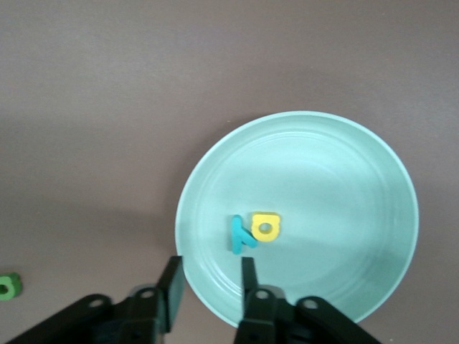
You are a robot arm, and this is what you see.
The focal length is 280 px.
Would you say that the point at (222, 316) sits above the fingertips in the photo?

No.

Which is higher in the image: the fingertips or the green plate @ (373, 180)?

The green plate @ (373, 180).

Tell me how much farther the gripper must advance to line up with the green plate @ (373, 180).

7.3 centimeters.

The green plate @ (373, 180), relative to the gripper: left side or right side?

Right.

